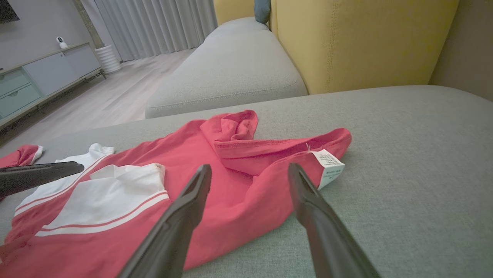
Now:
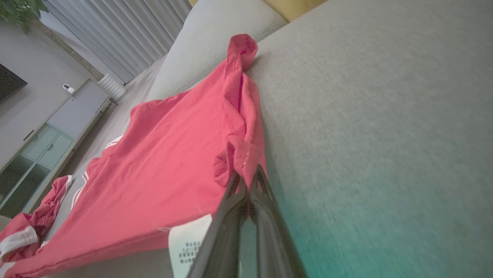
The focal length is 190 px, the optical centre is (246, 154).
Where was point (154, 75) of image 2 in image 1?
[156, 67]
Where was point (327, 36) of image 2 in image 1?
[350, 131]
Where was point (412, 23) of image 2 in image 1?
[419, 154]
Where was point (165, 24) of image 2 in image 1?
[185, 27]
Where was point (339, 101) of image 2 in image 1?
[356, 199]
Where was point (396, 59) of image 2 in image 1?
[404, 181]
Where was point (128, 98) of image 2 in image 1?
[119, 77]
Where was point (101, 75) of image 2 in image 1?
[102, 44]
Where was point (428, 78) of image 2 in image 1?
[426, 210]
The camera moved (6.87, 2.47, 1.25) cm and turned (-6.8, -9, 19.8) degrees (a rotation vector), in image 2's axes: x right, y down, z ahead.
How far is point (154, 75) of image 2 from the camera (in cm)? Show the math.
In image 1: (156, 67)
Lens distortion: small
Without the rotation = (156, 67) rotated by (6.8, 9, -19.8) degrees = (159, 77)
Disparity in x = 159 - 154 = 5 px, too small to triangulate
Estimated depth ≈ 273.8 cm
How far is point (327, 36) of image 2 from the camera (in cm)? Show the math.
In image 1: (350, 131)
Lens distortion: small
Without the rotation = (350, 131) rotated by (6.8, 9, -19.8) degrees = (376, 60)
Disparity in x = 376 - 327 = 49 px
Pixels from centre = 376 - 246 = 130 px
Depth = (focal length × move right - pixels from centre × move ahead) / disparity = (190 × 6.87 - 130 × 1.25) / 49 = (1305.3 - 162.5) / 49 = 1142.8 / 49 = 23.3 cm
